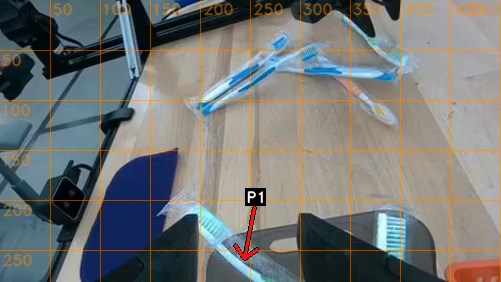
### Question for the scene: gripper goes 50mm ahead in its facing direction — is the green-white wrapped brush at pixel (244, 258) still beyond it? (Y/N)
Y

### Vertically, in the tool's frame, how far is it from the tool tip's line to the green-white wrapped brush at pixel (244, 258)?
down: 76mm

